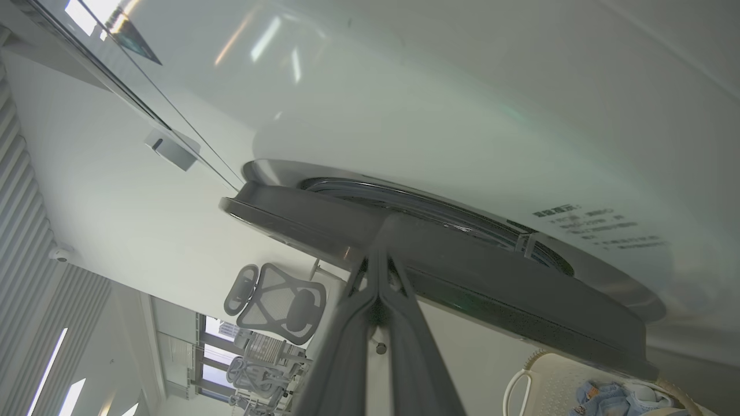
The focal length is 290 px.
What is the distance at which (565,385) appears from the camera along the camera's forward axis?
1.707ft

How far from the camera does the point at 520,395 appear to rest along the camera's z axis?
0.518 meters

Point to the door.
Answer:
(462,271)

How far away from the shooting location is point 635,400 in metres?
0.398
